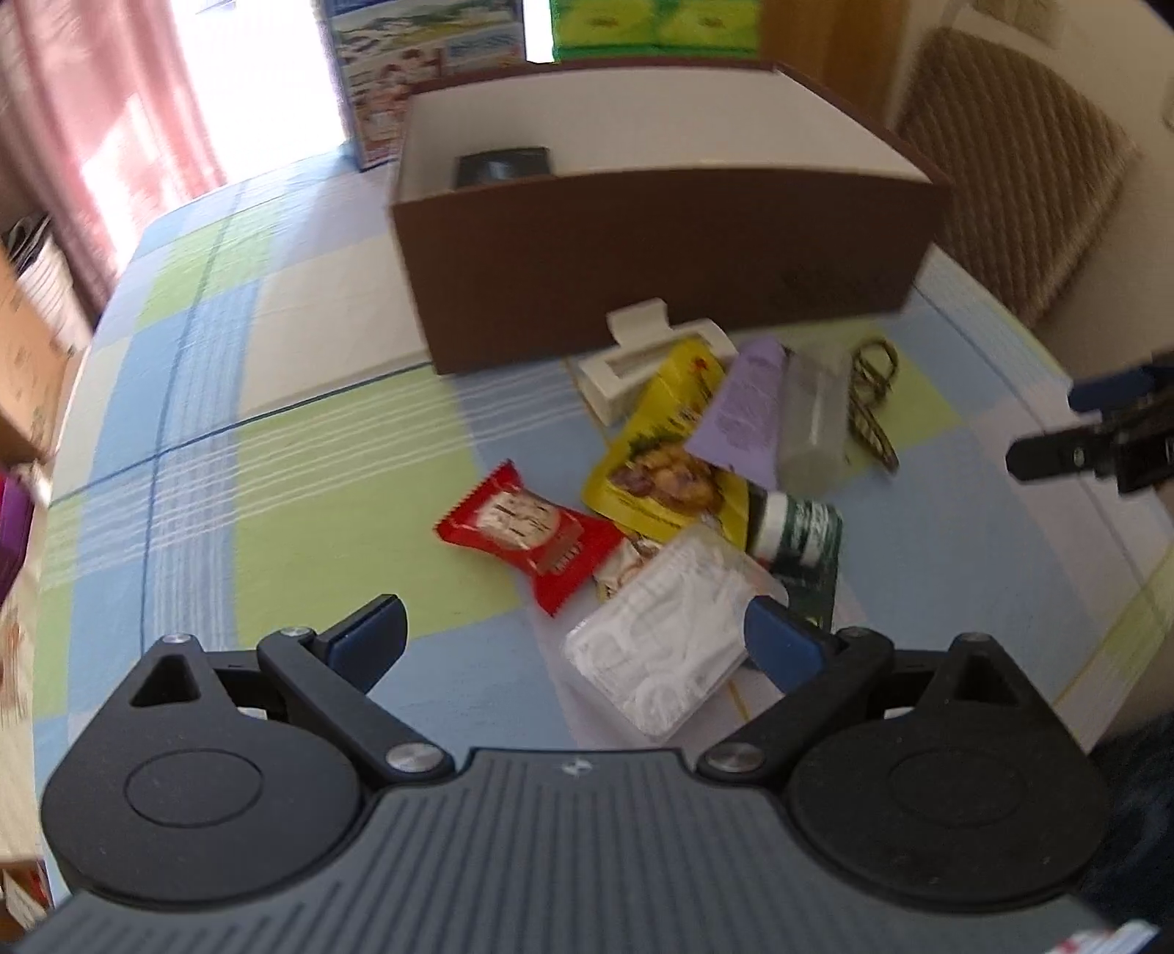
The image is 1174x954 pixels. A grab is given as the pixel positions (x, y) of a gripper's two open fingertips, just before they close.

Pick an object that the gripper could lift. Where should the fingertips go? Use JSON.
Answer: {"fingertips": [[492, 586], [566, 496]]}

